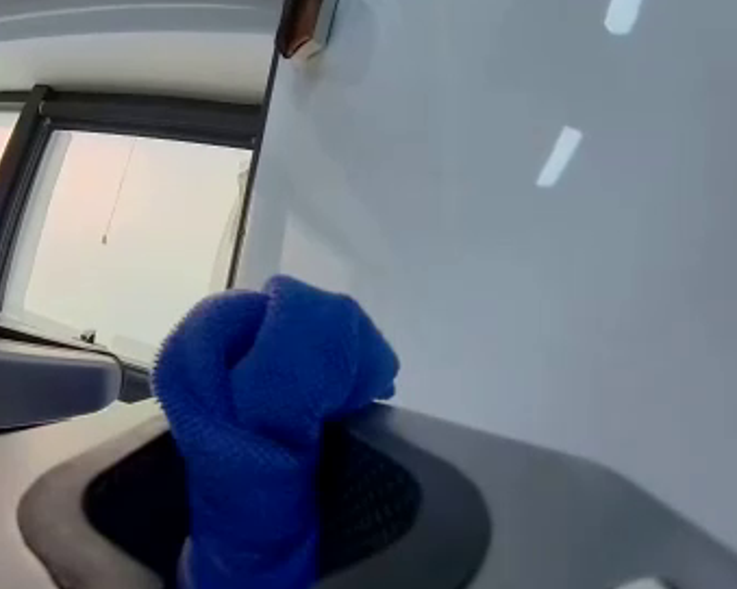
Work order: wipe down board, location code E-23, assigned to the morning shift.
Tell me if the spot at pixel column 35, row 264 is farther away than the spot at pixel column 444, row 366. Yes or no?
yes
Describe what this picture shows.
A gripper holds a bunched-up blue cloth in front of a large, shiny white surface, with a bright window-like panel in a dark frame on the left.
If I'm looking through this camera, how far away is the cloth at column 264, row 403? A rough figure will do. Don't use digits.
seven centimetres
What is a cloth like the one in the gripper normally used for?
It is normally used for wiping and cleaning surfaces.
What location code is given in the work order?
E-23
What is the distance between the camera and the spot at pixel column 29, row 153? A rough figure will do. Don't use digits.
sixty-four centimetres
